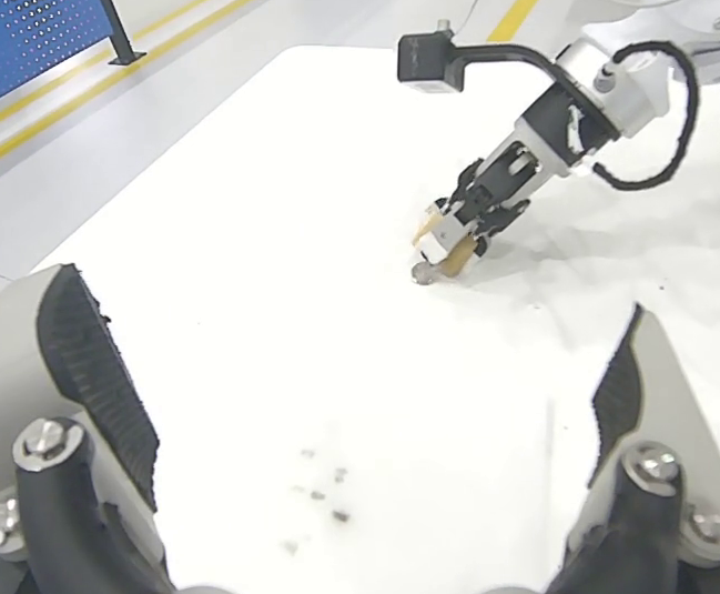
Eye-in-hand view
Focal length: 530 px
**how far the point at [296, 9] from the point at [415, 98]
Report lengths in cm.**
roughly 244.7 cm

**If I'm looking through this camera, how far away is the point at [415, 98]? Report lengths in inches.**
roughly 25.1 in

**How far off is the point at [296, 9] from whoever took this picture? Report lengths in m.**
roughly 2.704 m

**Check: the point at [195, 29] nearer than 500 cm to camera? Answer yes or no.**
yes

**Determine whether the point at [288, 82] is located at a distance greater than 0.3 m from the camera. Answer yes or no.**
yes

